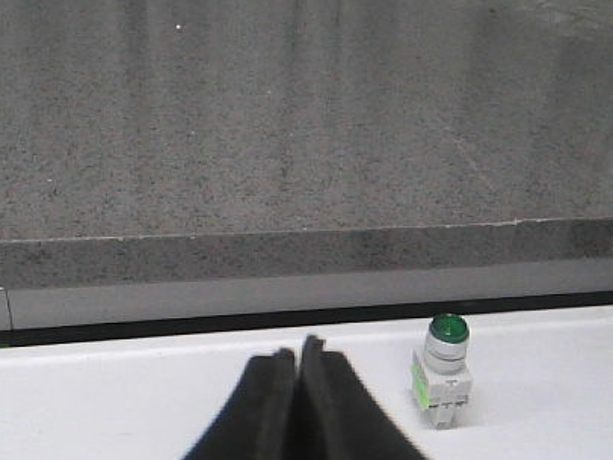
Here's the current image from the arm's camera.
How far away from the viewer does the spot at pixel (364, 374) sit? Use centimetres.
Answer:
The distance between the lens and the spot at pixel (364, 374) is 54.5 cm.
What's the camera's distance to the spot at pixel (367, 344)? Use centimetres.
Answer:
From the viewpoint of this photo, the spot at pixel (367, 344) is 57.2 cm away.
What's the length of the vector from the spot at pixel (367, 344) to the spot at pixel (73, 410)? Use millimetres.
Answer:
From the spot at pixel (367, 344) to the spot at pixel (73, 410) it is 220 mm.
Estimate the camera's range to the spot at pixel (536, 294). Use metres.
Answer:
Seen from the camera, the spot at pixel (536, 294) lies at a depth of 0.630 m.
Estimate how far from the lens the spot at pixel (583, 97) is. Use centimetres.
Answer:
Looking through the camera, the spot at pixel (583, 97) is about 78.3 cm away.
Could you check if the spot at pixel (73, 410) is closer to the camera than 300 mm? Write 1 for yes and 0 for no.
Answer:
0
